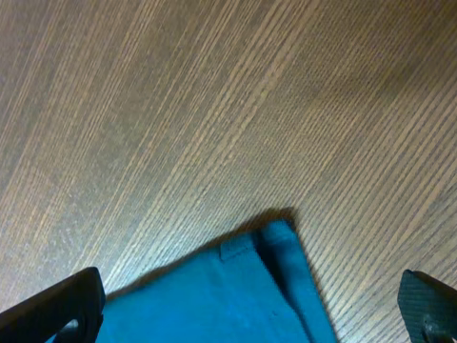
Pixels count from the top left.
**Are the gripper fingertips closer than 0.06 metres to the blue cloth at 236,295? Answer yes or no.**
no

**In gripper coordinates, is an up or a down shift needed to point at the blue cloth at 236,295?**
down

